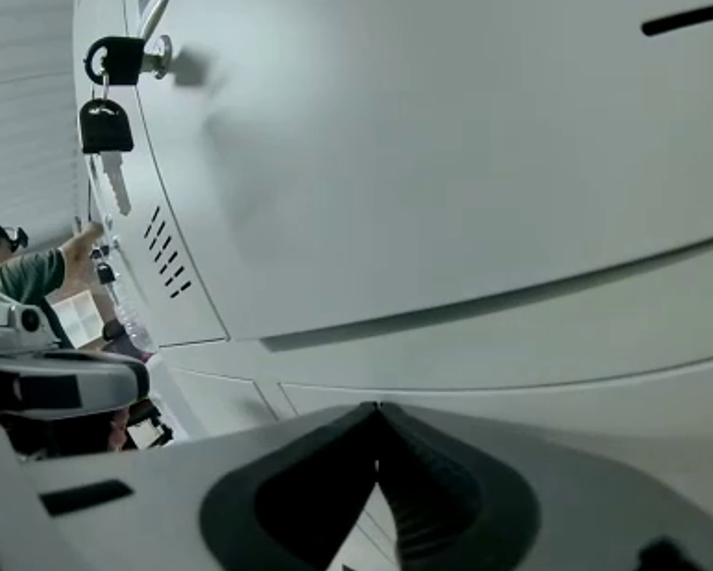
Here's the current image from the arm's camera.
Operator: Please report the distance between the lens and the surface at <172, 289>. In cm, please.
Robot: 20.4 cm
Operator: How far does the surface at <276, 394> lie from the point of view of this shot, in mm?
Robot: 162 mm
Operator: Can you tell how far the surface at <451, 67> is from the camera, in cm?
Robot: 4.6 cm
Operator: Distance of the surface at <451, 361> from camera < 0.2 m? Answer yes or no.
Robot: yes
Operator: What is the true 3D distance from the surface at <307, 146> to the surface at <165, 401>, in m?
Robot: 1.471 m
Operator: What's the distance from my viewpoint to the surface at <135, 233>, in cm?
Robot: 22.3 cm
